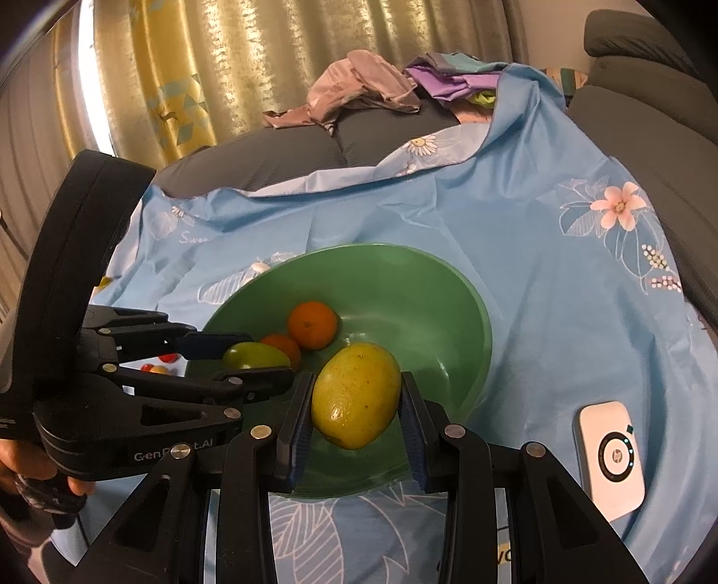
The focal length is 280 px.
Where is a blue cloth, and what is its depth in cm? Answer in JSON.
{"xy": [592, 319], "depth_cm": 22.2}
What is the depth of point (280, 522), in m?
0.142
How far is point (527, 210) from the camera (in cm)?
40.5
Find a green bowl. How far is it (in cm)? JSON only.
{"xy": [400, 298], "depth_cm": 24.0}
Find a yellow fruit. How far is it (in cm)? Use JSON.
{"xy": [355, 398], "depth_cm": 9.2}
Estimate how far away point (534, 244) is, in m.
0.331
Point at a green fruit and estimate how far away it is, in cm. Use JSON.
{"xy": [242, 356], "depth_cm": 15.7}
